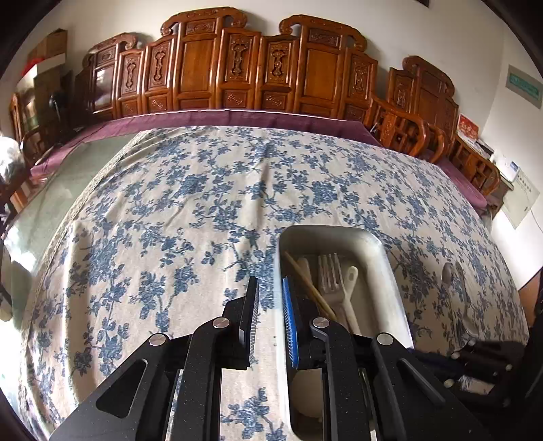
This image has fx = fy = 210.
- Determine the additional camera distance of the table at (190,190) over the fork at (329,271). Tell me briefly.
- I'd say 86 millimeters.
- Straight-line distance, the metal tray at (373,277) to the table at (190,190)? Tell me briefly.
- Somewhere around 302 millimeters.
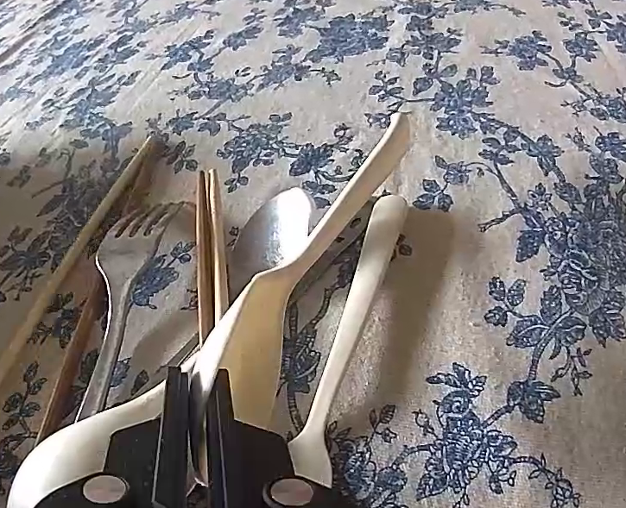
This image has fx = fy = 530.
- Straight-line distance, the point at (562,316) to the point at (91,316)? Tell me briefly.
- Somewhere around 183 millimeters.
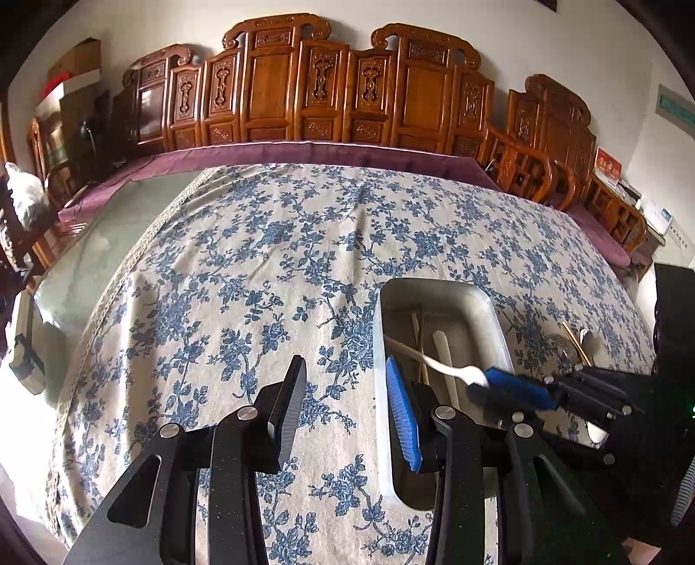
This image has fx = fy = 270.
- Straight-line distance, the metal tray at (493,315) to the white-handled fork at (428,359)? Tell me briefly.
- Somewhere around 82 millimeters.
